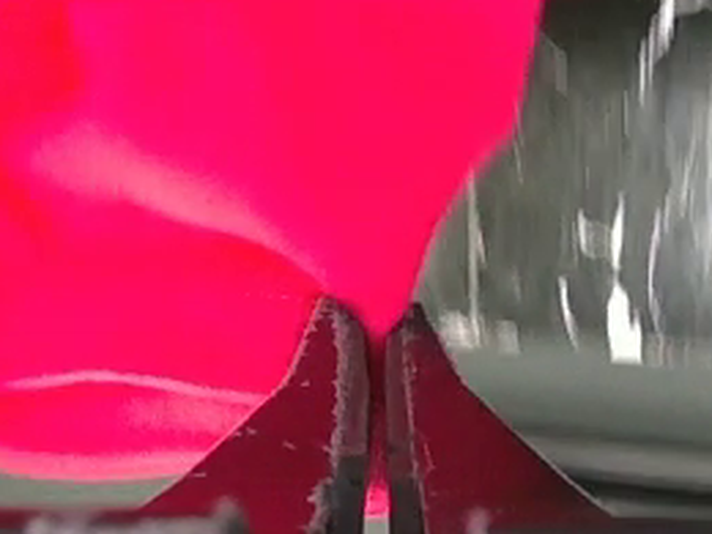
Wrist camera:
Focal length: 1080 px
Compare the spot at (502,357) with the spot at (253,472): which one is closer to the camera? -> spot at (253,472)
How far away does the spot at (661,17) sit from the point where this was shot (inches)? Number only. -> 8.1
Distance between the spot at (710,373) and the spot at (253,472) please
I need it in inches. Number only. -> 6.7
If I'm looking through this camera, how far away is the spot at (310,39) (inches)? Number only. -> 8.4
